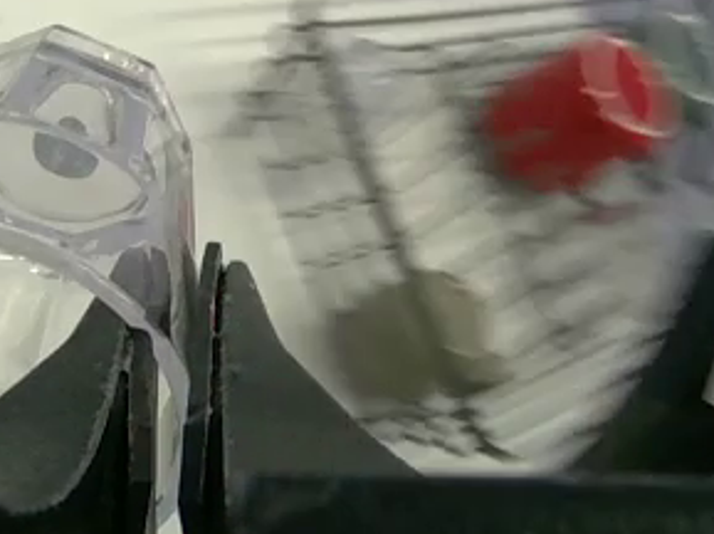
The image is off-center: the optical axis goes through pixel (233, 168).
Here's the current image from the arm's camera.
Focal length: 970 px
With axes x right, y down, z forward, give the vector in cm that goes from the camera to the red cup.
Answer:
22.4, -3.7, 60.6
